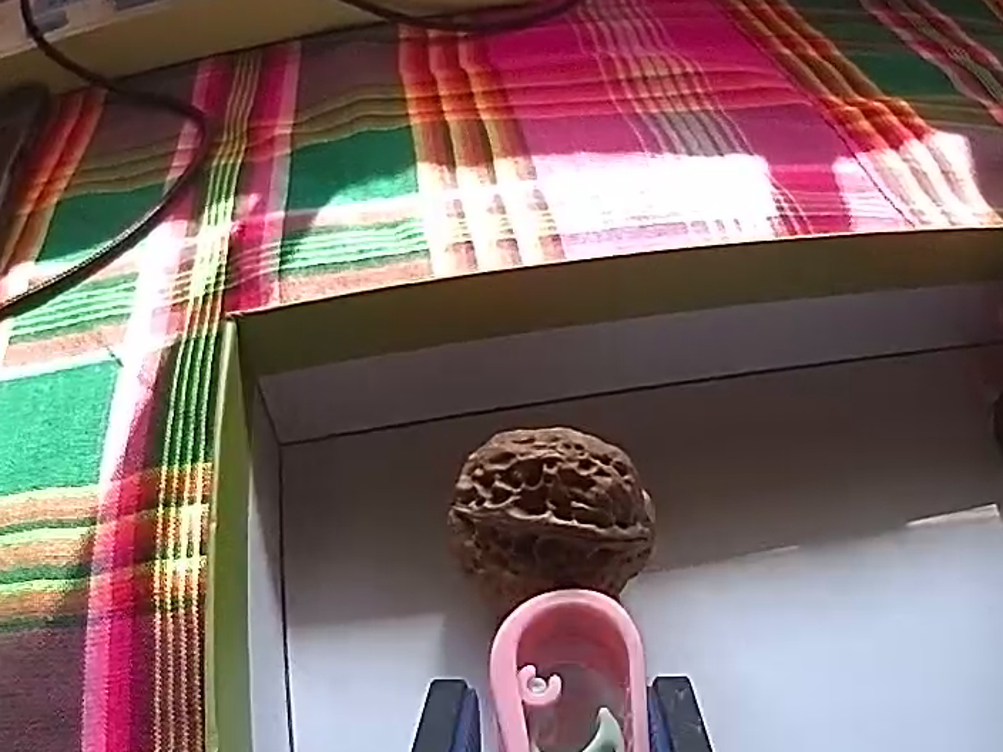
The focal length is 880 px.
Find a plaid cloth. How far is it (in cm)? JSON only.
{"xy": [557, 143], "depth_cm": 23.3}
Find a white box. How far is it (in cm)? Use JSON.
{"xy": [842, 655], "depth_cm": 14.2}
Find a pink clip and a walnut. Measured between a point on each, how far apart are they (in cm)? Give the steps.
Pink clip: pixel (557, 655), depth ≈ 12.5 cm
Walnut: pixel (553, 523), depth ≈ 12.9 cm
Gap in the image plane ≈ 1.9 cm
Depth gap = 12.9 - 12.5 = 0.4 cm
Total distance = √(gap in the image plane² + depth gap²) = √(1.9² + 0.4²) = 1.9 cm
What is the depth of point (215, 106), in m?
0.26
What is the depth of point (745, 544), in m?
0.15
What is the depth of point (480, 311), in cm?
15.2
